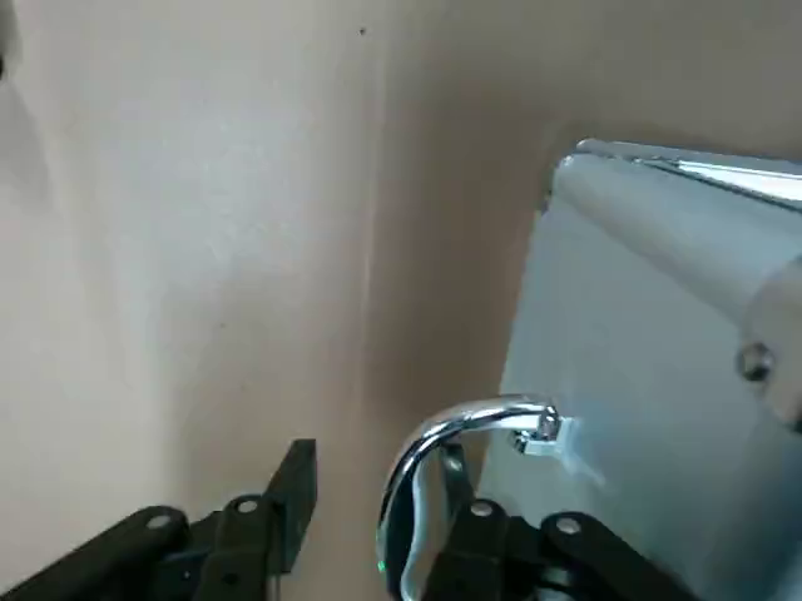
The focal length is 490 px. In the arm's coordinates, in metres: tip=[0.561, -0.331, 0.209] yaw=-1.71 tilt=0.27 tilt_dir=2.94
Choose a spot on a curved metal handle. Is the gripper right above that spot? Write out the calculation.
Curved metal handle: at (470, 415)
Where the gripper would land: (400, 265)
Offset right in the picture ≈ 0.030 m
Offset up in the picture ≈ 0.009 m, after correcting for the viewing angle (in raw pixels, the point is below the landing spot)
Picture right, in the arm's axes = (cos(yaw), sin(yaw)) = (cos(-1.71), sin(-1.71)) = (-0.139, -0.990)
Picture up, in the arm's axes = (-sin(yaw), cos(yaw)) = (0.990, -0.139)
Move = offset right × picture right + offset up × picture up = 0.030 × (-0.139, -0.990) + 0.009 × (0.990, -0.139) = (0.005, -0.031) m
Goal = tip + move = (0.561, -0.331) + (0.005, -0.031) = (0.566, -0.362) m
Length of the move = √(0.005² + (-0.031)²) = 0.031 m
Lined up (within 0.02 m)? 0.031 ≥ 0.02, so no
